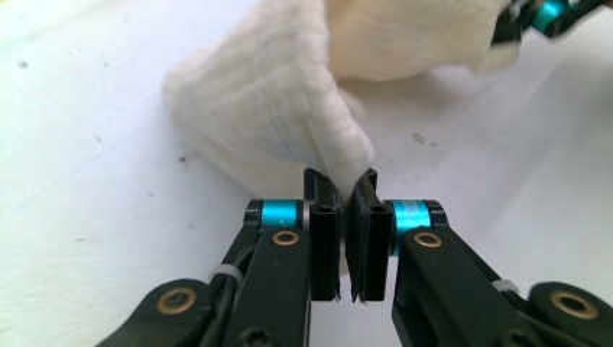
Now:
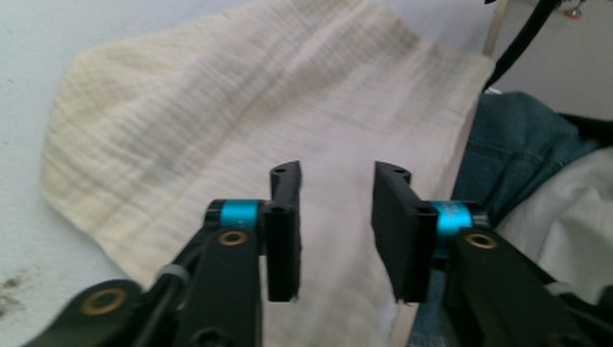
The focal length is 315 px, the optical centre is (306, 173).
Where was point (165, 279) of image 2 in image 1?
on the gripper
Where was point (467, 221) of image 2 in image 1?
on the gripper
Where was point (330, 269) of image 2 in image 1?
out of view
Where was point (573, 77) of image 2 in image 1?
out of view
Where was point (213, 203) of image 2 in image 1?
on the gripper
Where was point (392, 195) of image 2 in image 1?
on the gripper
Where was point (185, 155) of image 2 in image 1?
hidden
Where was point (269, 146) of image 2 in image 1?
hidden
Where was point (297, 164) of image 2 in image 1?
moved
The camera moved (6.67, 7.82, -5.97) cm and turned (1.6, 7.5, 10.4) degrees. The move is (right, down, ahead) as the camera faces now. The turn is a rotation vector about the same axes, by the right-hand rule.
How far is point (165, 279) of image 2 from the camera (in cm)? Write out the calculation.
Same point in image 1: it moves with the camera, so can't triangulate
Depth by eye ≈ 6.3 cm
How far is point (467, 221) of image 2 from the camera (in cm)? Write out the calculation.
Same point in image 1: it moves with the camera, so can't triangulate
Depth by eye ≈ 7.7 cm
